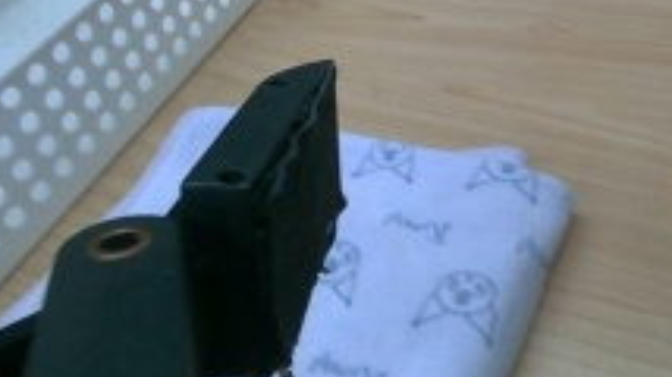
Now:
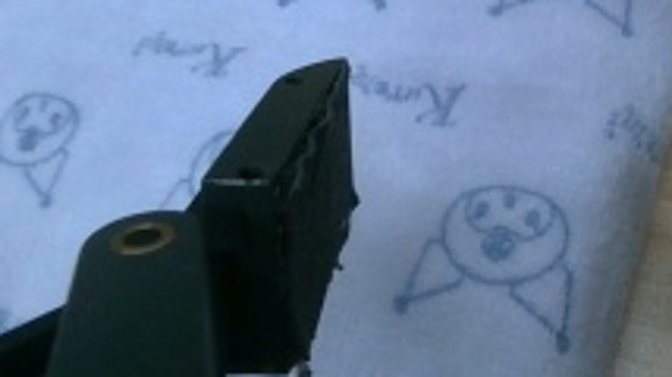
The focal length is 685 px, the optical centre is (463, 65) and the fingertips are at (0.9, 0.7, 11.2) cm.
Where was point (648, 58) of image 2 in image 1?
[543, 215]
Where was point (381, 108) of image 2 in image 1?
[408, 233]
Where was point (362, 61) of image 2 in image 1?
[398, 209]
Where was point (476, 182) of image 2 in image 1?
[453, 269]
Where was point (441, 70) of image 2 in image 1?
[439, 216]
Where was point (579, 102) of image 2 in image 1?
[506, 234]
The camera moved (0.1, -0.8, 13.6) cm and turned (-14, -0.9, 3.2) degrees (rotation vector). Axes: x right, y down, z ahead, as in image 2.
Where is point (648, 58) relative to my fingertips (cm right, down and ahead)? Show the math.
In image 1: (543, 215)
Lens distortion: small
Without the rotation = (543, 215) rotated by (14, 0.9, -3.2) degrees = (556, 41)
Parallax in x = 556 - 648 = -92 px
Pixels from centre = 556 - 463 = 93 px
Depth = (focal length * move right - pixels from centre * move ahead) / parallax = (685 * 0.1 - 93 * 13.6) / (-92) = (68.5 - 1264.8) / (-92) = -1196.3 / (-92) = 13.0 cm
Right of the camera = (x - centre x) * depth / focal length = (648 - 463) * 13.0 / 685 = 3.5 cm
Down from the camera = (y - centre y) * depth / focal length = (58 - 65) * 13.0 / 685 = -0.1 cm
From the fingertips = (right, down, depth) - fingertips = (3.5, -0.1, 13.0) - (0.9, 0.7, 11.2) = (2.6, -0.8, 1.8) cm
If I closed now, would that point be between the fingertips? no
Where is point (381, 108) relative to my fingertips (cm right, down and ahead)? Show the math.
In image 1: (408, 233)
Lens distortion: small
Without the rotation = (408, 233) rotated by (14, 0.9, -3.2) degrees = (425, 65)
Parallax in x = 425 - 381 = 44 px
Pixels from centre = 425 - 463 = -38 px
Depth = (focal length * move right - pixels from centre * move ahead) / parallax = (685 * 0.1 - (-38) * 13.6) / 44 = (68.5 - (-516.8)) / 44 = 585.3 / 44 = 13.3 cm
Right of the camera = (x - centre x) * depth / focal length = (381 - 463) * 13.3 / 685 = -1.6 cm
Down from the camera = (y - centre y) * depth / focal length = (108 - 65) * 13.3 / 685 = 0.8 cm
From the fingertips = (right, down, depth) - fingertips = (-1.6, 0.8, 13.3) - (0.9, 0.7, 11.2) = (-2.5, 0.1, 2.1) cm
If I closed now, would that point be between the fingertips? no
